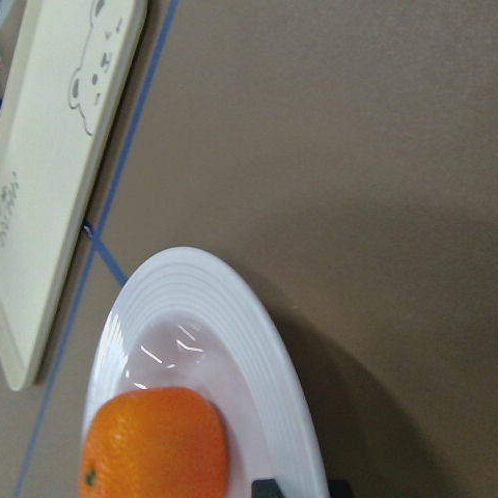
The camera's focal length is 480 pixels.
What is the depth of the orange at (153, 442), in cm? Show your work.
Real size ≈ 5.4 cm
Edge pixels: (85, 442), (225, 442)
Size in the image = 225 - 85 = 140 px
Depth = focal length × real size / size in the image = 480 × 5.4 / 140 = 18.5 cm
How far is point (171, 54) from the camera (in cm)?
29.0
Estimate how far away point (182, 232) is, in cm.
26.5
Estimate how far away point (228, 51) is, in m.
0.25
